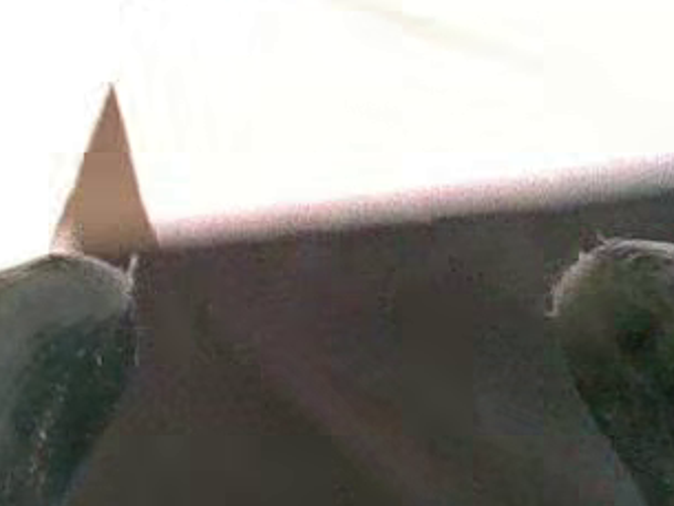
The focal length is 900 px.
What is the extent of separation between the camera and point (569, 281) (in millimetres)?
100

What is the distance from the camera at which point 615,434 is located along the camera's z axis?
0.093 meters

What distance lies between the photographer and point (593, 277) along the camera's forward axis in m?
0.095

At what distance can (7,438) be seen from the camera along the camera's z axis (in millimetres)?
66

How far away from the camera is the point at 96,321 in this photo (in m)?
0.080

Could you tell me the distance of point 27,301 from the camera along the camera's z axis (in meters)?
0.076
